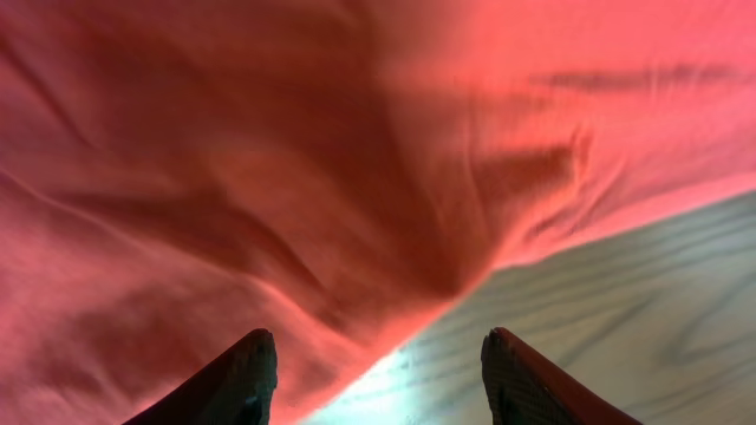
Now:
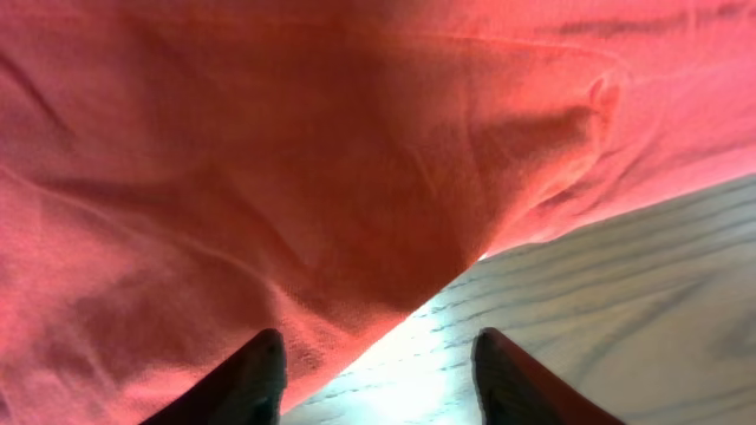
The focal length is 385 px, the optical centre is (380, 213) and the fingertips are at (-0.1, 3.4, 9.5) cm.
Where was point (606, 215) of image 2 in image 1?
[580, 241]
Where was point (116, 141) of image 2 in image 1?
[132, 155]
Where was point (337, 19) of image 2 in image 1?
[360, 57]
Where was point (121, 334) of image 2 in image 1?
[131, 351]
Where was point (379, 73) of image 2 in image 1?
[394, 108]
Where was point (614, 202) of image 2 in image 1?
[587, 229]
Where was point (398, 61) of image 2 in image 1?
[412, 100]
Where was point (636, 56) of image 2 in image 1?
[609, 105]
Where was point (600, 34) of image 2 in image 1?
[583, 87]
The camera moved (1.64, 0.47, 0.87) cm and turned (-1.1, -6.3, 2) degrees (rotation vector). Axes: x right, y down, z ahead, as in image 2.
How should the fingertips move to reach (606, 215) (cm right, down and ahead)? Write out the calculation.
Same point in image 1: (580, 241)
Lens distortion: small
With the camera's turn undone = (580, 241) rotated by (1.1, 6.3, -2) degrees = (638, 227)
Disparity in x = 638 - 606 = 32 px
Pixels from centre = 638 - 380 = 258 px
Depth = (focal length * move right - pixels from centre * move ahead) / disparity = (385 * 1.64 - 258 * 0.87) / 32 = (631.4 - 224.46) / 32 = 406.94 / 32 = 12.7 cm
Right of the camera = (x - centre x) * depth / focal length = (606 - 380) * 12.7 / 385 = 7.5 cm
Down from the camera = (y - centre y) * depth / focal length = (215 - 213) * 12.7 / 385 = 0.1 cm
Offset = (right, down, depth) - fingertips = (7.5, 0.1, 12.7) - (-0.1, 3.4, 9.5) = (7.6, -3.3, 3.2) cm
If I closed now, would that point be between the fingertips? no
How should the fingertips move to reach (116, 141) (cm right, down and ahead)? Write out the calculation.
Same point in image 1: (132, 155)
Lens distortion: small
With the camera's turn undone = (132, 155) rotated by (1.1, 6.3, -2) degrees = (186, 159)
Disparity in x = 186 - 116 = 70 px
Pixels from centre = 186 - 380 = -194 px
Depth = (focal length * move right - pixels from centre * move ahead) / disparity = (385 * 1.64 - (-194) * 0.87) / 70 = (631.4 - (-168.78)) / 70 = 800.18 / 70 = 11.4 cm
Right of the camera = (x - centre x) * depth / focal length = (116 - 380) * 11.4 / 385 = -7.8 cm
Down from the camera = (y - centre y) * depth / focal length = (141 - 213) * 11.4 / 385 = -2.1 cm
Offset = (right, down, depth) - fingertips = (-7.8, -2.1, 11.4) - (-0.1, 3.4, 9.5) = (-7.7, -5.5, 1.9) cm
If I closed now, would that point be between the fingertips? no
